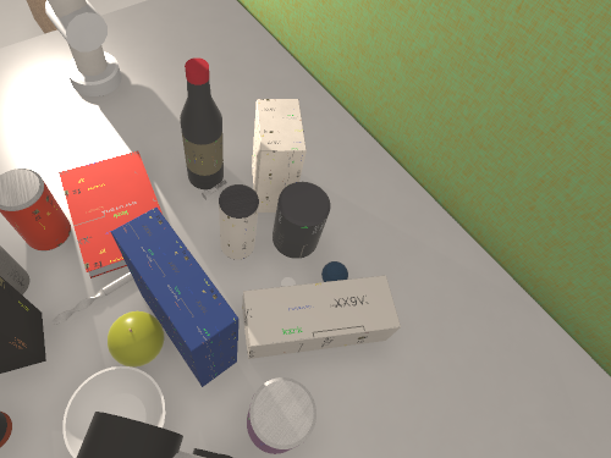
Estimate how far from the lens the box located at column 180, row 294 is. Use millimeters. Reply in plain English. The range from the camera to the box located at column 180, row 294 is 446mm.
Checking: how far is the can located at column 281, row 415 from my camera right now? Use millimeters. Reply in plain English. The picture puts the can located at column 281, row 415 at a depth of 483mm.
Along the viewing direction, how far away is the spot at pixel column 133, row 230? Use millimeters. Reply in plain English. By my estimate, the spot at pixel column 133, row 230 is 473mm from the camera.
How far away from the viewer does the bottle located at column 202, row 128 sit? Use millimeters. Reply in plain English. Looking through the camera, the bottle located at column 202, row 128 is about 615mm away.
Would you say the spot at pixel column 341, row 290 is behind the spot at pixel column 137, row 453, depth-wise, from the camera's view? yes
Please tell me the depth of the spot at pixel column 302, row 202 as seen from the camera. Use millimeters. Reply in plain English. The picture puts the spot at pixel column 302, row 202 at a depth of 622mm.
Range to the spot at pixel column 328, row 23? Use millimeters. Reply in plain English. The spot at pixel column 328, row 23 has a depth from the camera of 827mm.
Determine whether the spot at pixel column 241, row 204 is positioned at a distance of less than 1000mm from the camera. yes
